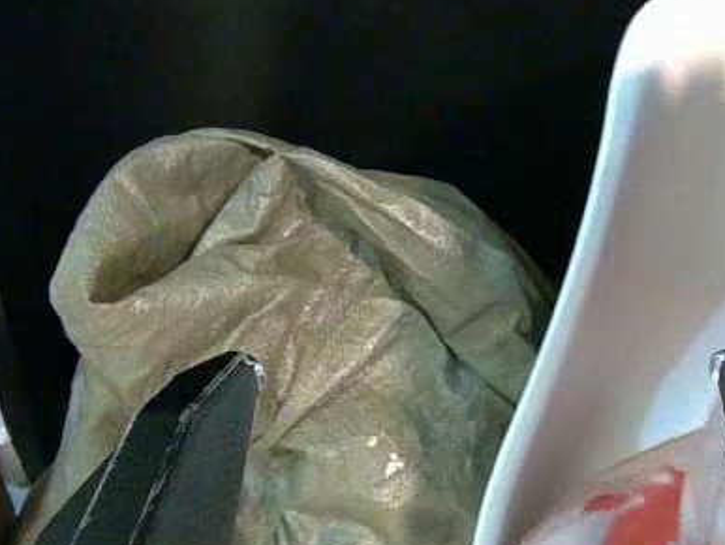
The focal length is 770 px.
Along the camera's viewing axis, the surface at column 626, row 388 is 21 inches out.
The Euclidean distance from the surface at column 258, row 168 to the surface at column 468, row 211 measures 7 inches.
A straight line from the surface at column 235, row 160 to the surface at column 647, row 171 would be 11 inches long.
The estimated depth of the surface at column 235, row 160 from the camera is 21 inches.
